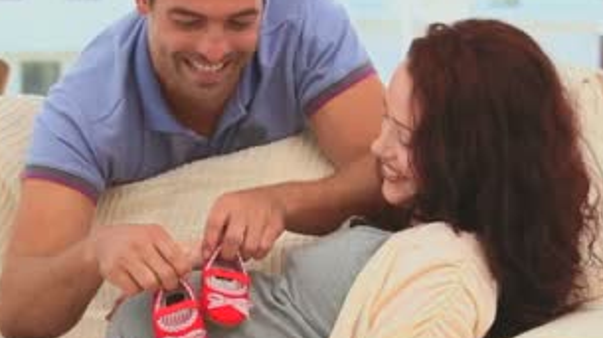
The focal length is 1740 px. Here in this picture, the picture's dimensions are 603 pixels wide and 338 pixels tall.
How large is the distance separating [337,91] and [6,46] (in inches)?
277

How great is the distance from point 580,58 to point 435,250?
24.6 ft

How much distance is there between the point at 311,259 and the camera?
206 centimetres

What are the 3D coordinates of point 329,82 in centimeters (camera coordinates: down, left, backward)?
(-12, -4, -245)

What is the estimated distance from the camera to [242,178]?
2.46m

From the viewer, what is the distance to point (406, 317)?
6.00 feet

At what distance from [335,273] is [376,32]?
6974 millimetres

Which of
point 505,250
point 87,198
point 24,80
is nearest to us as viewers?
point 505,250

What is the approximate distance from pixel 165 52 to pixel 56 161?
0.69ft

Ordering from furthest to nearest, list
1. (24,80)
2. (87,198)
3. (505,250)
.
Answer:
(24,80) → (87,198) → (505,250)

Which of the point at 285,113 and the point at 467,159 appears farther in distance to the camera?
the point at 285,113

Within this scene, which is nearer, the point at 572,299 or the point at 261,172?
the point at 572,299

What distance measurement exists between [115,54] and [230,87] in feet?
0.57

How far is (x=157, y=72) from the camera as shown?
245 centimetres

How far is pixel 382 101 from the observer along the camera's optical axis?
2487 mm

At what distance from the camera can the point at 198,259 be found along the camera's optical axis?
2.13 meters

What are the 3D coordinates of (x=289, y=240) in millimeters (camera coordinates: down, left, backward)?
(97, 16, -2370)

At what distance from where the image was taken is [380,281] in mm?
1887

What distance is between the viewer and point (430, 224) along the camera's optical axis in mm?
1968

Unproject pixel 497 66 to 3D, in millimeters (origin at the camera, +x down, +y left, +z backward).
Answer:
(-114, -216, -1952)

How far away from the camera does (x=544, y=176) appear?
194cm

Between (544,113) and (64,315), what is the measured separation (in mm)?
686

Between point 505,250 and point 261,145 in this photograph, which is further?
point 261,145
